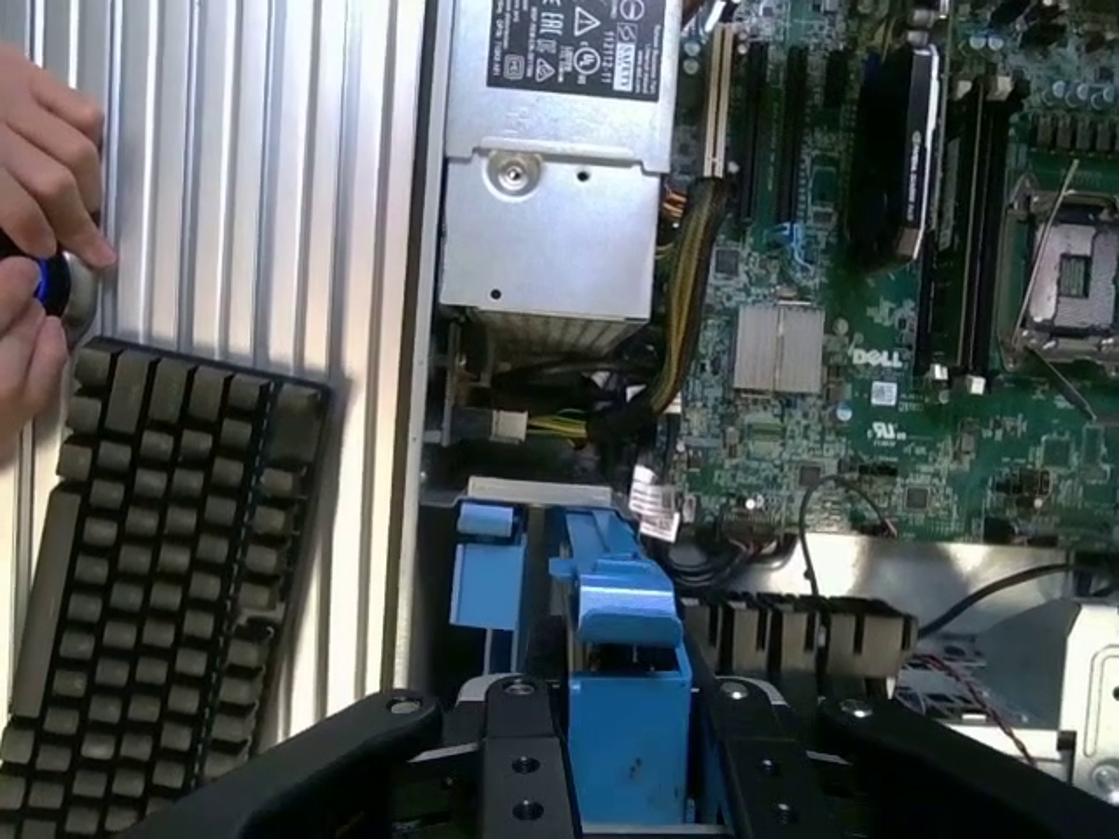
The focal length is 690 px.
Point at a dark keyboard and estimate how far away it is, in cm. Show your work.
Position in the image: (177, 514)
Edges: (33, 584), (279, 632)
Apparent size = sqrt((279 - 33)^2 + (632 - 584)^2) = 251 px
Actual size: about 12.0 cm
Depth = focal length * actual size / apparent size = 690 * 12.0 / 251 = 33.0 cm
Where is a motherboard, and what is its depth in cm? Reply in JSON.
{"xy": [931, 362], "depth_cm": 34.3}
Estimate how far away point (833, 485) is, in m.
0.358
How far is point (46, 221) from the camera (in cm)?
32.3
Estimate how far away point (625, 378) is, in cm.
34.8
